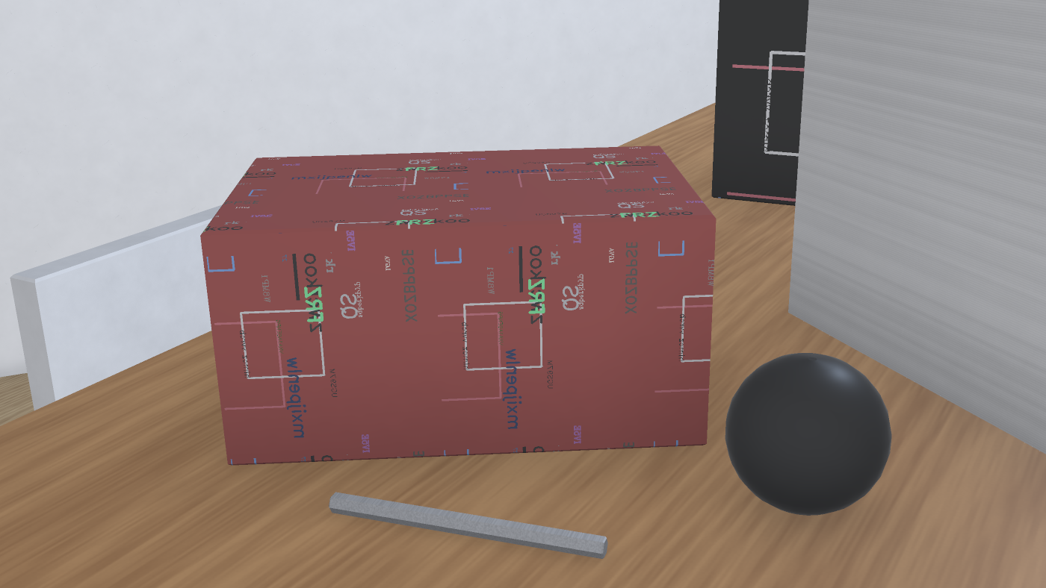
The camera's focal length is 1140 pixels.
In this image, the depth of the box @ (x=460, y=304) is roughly 30.0 centimetres.
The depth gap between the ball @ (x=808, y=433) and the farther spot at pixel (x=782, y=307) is 15.8 centimetres.
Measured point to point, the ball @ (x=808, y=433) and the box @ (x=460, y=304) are 9.5 centimetres apart.
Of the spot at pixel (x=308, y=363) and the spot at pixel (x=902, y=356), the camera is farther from the spot at pixel (x=902, y=356).
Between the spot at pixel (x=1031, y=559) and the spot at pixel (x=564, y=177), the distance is 16.0 centimetres.
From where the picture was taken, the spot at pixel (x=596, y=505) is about 28.9 centimetres away.
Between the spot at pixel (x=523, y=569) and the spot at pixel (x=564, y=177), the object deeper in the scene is the spot at pixel (x=564, y=177).
